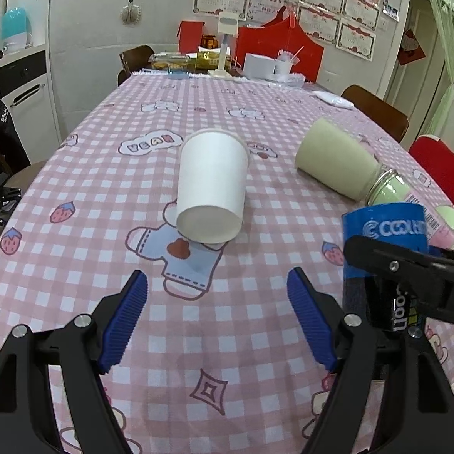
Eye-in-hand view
Query: Guess the length of the white paper cup at pixel 213,155.
Options: 18.4cm | 10.6cm
Result: 10.6cm
Query: Width of the white paper cup at pixel 213,155 greater than 10cm?
Options: No | Yes
Result: No
Query: From where this photo was taken, how far away is the blue can at pixel 377,300?
Options: 21.6cm | 30.8cm | 10.6cm | 15.1cm
Result: 10.6cm
Query: What is the Euclidean distance between the blue can at pixel 377,300 and the white paper cup at pixel 213,155?
Options: 10.7cm | 6.9cm | 16.6cm | 25.9cm
Result: 16.6cm
Query: depth of the white paper cup at pixel 213,155
Options: 39.6cm | 78.3cm | 20.1cm | 154.7cm
Result: 20.1cm
